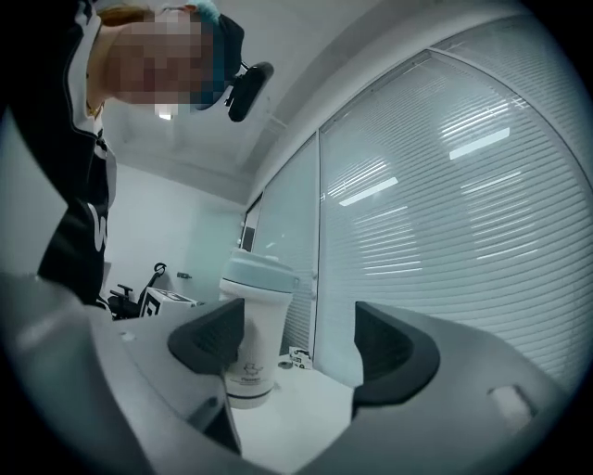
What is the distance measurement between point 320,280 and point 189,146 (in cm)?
344.1

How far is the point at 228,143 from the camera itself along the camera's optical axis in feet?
7.369

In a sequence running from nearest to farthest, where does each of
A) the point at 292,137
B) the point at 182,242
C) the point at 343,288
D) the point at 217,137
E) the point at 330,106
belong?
1. the point at 343,288
2. the point at 330,106
3. the point at 292,137
4. the point at 182,242
5. the point at 217,137

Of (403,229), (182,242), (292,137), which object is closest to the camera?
(403,229)

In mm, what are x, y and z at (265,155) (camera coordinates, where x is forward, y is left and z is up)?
(2542, 677, 1603)

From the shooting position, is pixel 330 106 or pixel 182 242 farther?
pixel 182 242

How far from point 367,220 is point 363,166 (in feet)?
0.922

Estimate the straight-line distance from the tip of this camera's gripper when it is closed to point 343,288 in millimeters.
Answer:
495

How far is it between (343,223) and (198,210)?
2.459 metres

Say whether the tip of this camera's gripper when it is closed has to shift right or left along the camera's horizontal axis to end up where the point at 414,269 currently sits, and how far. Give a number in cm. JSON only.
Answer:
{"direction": "right", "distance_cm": 35.2}

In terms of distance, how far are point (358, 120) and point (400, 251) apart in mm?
840

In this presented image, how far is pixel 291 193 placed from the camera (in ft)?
3.702

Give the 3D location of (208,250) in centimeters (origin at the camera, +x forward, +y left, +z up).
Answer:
(207.9, 148.8, -23.2)

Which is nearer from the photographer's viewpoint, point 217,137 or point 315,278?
point 315,278

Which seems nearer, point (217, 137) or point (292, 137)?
point (292, 137)

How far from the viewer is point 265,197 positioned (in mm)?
1728

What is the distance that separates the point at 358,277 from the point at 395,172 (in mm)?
439

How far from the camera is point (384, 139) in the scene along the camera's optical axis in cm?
52.6

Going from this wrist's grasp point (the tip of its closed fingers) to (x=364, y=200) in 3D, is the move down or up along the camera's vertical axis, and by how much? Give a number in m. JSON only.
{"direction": "up", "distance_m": 0.202}

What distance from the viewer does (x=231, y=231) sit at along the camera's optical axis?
236.1cm

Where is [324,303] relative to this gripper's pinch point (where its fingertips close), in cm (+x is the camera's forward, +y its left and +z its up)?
(47.7, -11.9, -24.8)

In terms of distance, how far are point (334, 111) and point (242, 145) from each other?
2.012 metres

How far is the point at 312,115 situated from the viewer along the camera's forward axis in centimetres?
123.6

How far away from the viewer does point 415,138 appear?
39.7cm

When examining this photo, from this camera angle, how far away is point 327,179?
797 mm

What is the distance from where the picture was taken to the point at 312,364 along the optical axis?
0.517 metres

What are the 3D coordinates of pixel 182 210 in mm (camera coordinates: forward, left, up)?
(1945, 1949, 432)
